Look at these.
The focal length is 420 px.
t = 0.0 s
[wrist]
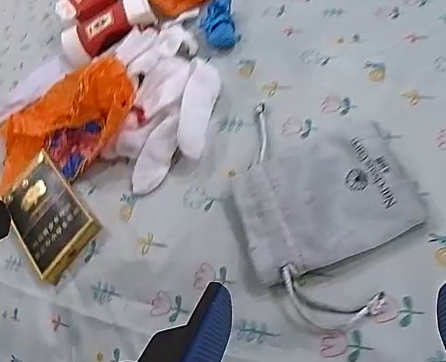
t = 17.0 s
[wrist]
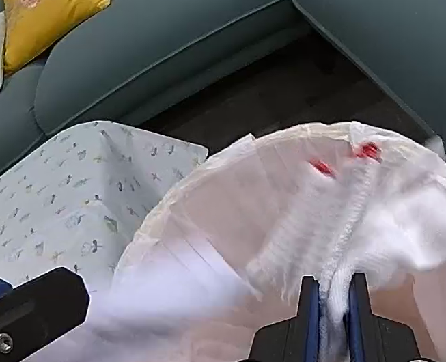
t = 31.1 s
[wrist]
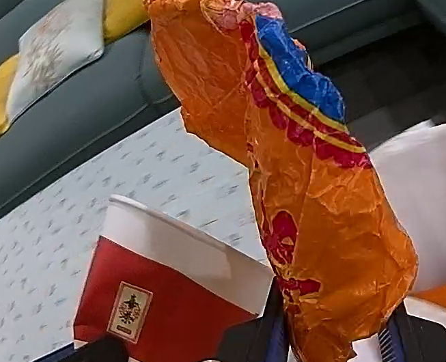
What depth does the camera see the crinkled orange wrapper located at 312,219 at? Around 8.9 centimetres
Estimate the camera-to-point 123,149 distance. Around 63.3 centimetres
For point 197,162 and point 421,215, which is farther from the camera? Point 197,162
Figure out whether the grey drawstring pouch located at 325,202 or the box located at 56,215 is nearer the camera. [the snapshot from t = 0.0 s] The grey drawstring pouch
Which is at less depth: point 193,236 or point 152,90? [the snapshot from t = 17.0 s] Point 193,236
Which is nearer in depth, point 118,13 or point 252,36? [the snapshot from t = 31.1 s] Point 252,36
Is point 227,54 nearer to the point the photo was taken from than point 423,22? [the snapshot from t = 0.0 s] No
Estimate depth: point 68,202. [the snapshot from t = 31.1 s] Around 62.1 centimetres
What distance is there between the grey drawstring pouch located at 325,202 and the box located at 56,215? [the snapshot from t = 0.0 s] Around 18.1 centimetres
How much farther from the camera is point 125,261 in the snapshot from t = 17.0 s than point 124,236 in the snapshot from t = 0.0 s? 4.0 centimetres
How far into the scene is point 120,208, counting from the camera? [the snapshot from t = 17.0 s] Around 44.6 centimetres
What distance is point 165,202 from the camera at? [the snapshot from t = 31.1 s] Around 48.4 centimetres
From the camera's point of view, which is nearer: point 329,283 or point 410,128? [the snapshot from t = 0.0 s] Point 329,283
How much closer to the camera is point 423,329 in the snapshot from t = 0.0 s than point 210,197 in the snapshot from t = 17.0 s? 16.4 centimetres
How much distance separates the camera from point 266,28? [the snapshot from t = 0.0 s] Around 33.6 centimetres
